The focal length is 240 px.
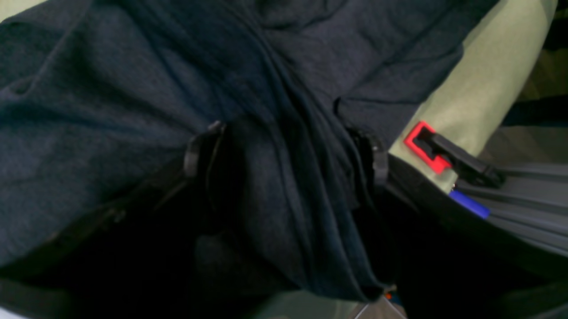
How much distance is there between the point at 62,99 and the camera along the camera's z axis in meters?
0.09

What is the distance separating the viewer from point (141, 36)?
100mm

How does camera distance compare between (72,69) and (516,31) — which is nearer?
(72,69)

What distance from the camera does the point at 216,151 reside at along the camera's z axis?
0.292 ft

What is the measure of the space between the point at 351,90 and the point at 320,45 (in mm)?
25

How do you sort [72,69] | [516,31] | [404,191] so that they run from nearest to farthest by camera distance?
[404,191], [72,69], [516,31]

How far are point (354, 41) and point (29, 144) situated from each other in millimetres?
147

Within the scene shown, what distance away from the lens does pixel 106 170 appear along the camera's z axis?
10.1 centimetres

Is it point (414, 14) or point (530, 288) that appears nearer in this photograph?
point (530, 288)

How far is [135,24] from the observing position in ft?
0.33

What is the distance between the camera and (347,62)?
11.4 cm

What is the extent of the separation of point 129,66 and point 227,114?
4.4cm

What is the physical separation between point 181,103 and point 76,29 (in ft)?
0.16

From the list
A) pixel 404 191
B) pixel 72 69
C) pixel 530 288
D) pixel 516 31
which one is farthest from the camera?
pixel 516 31

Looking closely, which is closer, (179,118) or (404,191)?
(404,191)

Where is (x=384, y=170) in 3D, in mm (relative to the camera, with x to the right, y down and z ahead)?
(29, 3, 75)

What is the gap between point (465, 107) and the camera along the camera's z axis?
0.15 meters

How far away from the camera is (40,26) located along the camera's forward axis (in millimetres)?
96

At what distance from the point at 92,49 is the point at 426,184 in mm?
133

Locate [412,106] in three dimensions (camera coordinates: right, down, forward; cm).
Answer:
(6.3, -2.9, 12.2)

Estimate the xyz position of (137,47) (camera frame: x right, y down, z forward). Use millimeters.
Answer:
(-63, -48, 100)

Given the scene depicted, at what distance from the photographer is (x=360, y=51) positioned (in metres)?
0.12

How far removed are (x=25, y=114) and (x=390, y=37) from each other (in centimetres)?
16.2
